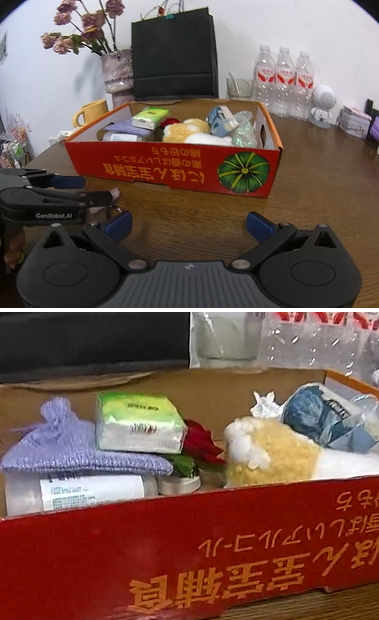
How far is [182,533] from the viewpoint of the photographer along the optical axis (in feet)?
0.55

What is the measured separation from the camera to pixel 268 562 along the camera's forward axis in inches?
7.43

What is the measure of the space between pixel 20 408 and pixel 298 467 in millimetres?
228

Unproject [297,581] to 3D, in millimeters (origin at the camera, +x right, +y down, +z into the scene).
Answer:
(53, 54, 202)

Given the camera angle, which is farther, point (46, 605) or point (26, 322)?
point (26, 322)

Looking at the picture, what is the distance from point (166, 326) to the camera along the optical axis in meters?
0.45

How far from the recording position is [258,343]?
0.56 meters

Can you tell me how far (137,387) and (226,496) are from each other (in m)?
0.23

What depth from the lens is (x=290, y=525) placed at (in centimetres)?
18.2

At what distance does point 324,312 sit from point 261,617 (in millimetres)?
470

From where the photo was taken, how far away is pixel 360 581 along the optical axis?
219mm

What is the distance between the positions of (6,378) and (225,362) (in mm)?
262

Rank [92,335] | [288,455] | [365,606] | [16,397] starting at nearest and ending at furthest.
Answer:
[365,606] < [288,455] < [16,397] < [92,335]

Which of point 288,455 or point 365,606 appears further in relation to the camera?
point 288,455

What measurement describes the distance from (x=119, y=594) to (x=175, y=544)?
3.2 cm

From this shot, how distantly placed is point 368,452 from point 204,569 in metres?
0.15

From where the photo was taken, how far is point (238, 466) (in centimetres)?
25.0

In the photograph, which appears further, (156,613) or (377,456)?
(377,456)

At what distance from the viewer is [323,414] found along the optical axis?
11.42 inches

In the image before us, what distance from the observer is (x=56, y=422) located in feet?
1.03

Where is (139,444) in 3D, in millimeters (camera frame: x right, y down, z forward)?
(-28, -13, 251)

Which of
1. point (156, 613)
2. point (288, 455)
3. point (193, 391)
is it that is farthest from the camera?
point (193, 391)

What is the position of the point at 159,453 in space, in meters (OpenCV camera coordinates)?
(-0.017, -0.007, 0.261)
